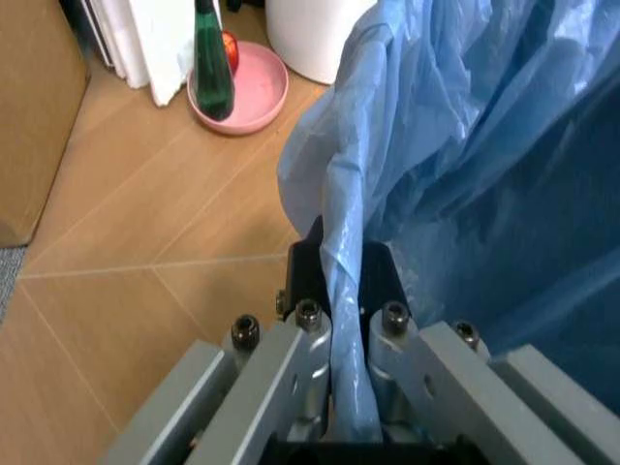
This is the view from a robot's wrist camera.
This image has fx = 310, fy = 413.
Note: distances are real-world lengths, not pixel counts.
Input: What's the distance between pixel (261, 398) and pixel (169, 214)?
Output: ~21.2 inches
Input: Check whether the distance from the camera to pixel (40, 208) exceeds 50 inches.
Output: Nope
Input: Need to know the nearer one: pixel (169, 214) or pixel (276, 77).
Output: Pixel (169, 214)
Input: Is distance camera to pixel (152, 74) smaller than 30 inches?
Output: Yep
